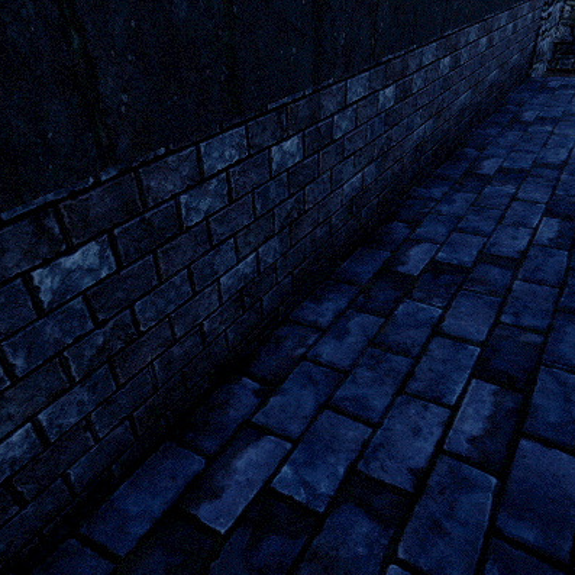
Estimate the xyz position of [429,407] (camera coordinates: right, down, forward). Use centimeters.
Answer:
(65, 56, 213)

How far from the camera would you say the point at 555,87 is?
7.85m

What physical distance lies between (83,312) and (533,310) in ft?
7.98

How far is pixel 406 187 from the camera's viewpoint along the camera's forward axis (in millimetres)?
4310

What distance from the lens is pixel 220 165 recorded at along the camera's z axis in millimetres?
1996

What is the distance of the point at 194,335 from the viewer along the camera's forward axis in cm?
210

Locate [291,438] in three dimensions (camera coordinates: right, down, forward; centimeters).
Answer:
(2, 68, 201)

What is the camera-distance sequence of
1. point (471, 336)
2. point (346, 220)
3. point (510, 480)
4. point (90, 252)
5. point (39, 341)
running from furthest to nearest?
point (346, 220) > point (471, 336) > point (510, 480) > point (90, 252) > point (39, 341)

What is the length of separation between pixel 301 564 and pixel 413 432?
77 cm

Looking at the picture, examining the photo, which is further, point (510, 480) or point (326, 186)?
point (326, 186)

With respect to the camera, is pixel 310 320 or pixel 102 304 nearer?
pixel 102 304

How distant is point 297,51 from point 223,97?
591 mm

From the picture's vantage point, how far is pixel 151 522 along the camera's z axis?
5.44 feet

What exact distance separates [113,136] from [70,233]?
34 cm

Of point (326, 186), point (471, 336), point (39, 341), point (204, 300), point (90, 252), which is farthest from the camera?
point (326, 186)

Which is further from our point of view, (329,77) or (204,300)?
(329,77)

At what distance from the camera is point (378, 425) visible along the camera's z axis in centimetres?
207

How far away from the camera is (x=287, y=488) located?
176 centimetres

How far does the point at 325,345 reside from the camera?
254cm

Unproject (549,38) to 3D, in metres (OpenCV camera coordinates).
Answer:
(4.74, -4.45, 9.36)

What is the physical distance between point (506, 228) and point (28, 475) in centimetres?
353

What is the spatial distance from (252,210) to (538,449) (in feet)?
5.35

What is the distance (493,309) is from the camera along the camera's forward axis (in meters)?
2.79
